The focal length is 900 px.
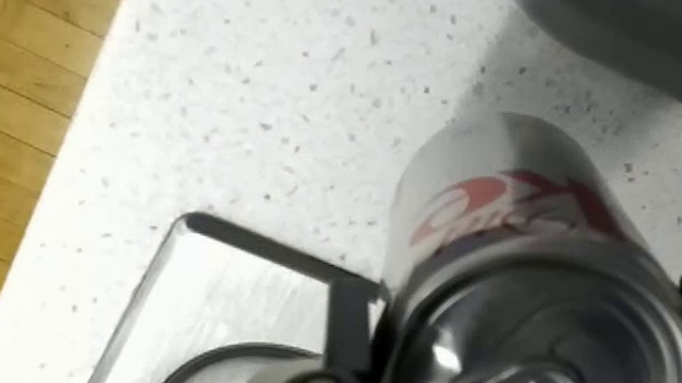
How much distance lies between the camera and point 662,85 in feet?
0.867

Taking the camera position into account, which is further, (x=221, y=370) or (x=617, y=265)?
(x=221, y=370)

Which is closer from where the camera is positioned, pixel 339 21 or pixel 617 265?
pixel 617 265

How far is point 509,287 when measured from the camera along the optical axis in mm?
138

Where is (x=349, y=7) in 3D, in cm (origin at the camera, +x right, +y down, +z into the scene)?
(0.3, -5.6, 27.5)

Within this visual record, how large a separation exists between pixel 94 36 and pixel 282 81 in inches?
37.04

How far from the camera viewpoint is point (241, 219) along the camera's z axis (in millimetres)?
300

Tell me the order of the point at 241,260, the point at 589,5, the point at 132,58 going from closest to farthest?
the point at 589,5 < the point at 132,58 < the point at 241,260

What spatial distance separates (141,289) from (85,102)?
0.066m

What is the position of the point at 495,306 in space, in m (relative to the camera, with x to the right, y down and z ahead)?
(0.024, 0.018, 0.139)

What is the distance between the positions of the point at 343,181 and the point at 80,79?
96.0 centimetres

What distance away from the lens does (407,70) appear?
0.282 m

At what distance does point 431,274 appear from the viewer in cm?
14.3

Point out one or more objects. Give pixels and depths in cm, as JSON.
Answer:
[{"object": "silver cylindrical metal can", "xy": [544, 366], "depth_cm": 13.7}]

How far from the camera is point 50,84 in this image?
1184mm

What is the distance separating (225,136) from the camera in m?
0.290

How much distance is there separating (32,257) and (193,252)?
0.055 meters

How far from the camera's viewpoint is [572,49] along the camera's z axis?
26.1cm
